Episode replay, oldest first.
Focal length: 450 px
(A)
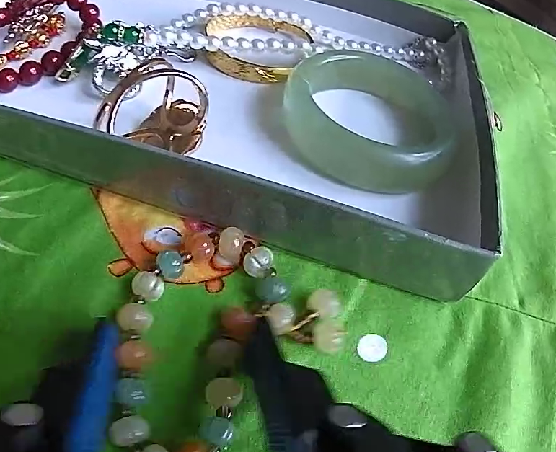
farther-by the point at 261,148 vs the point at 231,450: 0.068 meters
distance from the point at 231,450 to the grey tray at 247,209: 0.074 meters
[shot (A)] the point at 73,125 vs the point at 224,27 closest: The point at 73,125
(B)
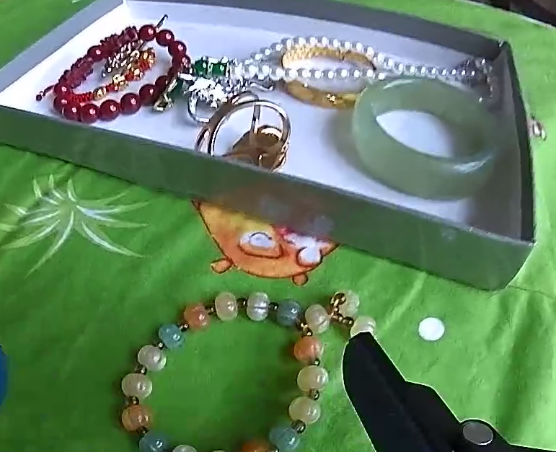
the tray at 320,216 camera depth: 0.174 meters
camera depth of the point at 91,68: 0.252 meters
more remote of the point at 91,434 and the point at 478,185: The point at 478,185
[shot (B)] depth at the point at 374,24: 0.274 meters
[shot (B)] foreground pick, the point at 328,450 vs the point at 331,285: The point at 328,450
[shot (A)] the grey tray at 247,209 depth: 0.141 meters
